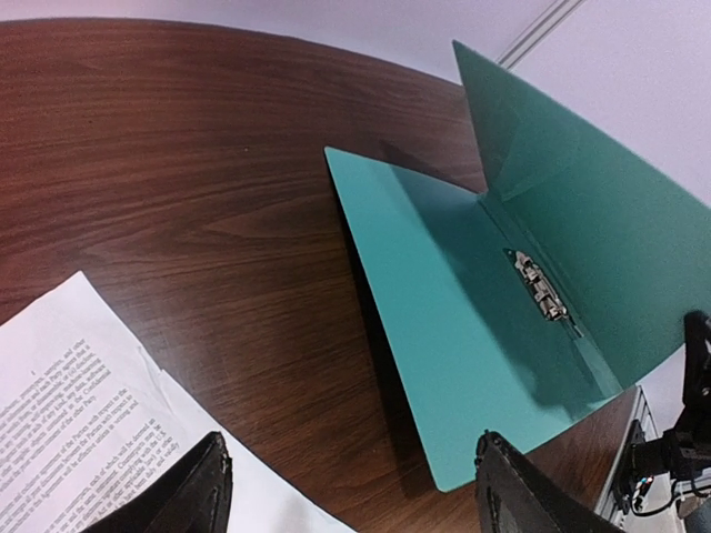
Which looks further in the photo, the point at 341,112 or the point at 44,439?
the point at 341,112

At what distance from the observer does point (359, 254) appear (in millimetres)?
303

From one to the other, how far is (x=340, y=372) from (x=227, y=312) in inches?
3.32

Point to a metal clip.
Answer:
(541, 289)

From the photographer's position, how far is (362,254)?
30.5cm

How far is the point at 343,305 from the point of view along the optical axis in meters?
0.27

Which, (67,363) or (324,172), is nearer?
(67,363)

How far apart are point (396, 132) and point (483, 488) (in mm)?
417

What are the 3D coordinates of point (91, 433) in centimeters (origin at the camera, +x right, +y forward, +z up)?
(-13.0, 14.4, -8.6)

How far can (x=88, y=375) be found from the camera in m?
0.16

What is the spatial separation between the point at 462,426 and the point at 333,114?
326mm

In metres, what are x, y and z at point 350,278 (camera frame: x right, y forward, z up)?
(-0.002, 0.290, -0.014)

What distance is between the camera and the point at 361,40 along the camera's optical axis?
1.653ft

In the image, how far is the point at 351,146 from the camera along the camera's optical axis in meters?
0.38

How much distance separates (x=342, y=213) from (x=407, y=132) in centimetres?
20.0

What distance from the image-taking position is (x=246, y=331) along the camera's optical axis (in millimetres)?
223

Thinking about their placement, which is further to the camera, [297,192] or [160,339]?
[297,192]

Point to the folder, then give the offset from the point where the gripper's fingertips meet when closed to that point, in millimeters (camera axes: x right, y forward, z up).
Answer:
(444, 311), offset (77, 217, 10)

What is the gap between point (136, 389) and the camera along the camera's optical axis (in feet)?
0.55
